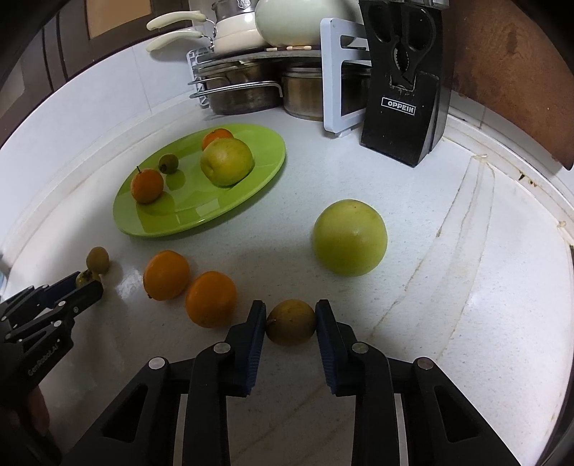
Q1. Estimate the real-world distance between the large pale green fruit at (349,237) and the spot at pixel (279,299). [centimeters]
A1. ~6.1 centimeters.

Q2. Estimate the real-world distance between the spot at pixel (213,371) and the spot at pixel (448,167). [centimeters]
A2. ~32.8 centimeters.

Q3. Estimate the real-world distance between the spot at pixel (272,334) and the brownish-yellow fruit at (291,328). [centimeters]
A3. ~1.2 centimeters.

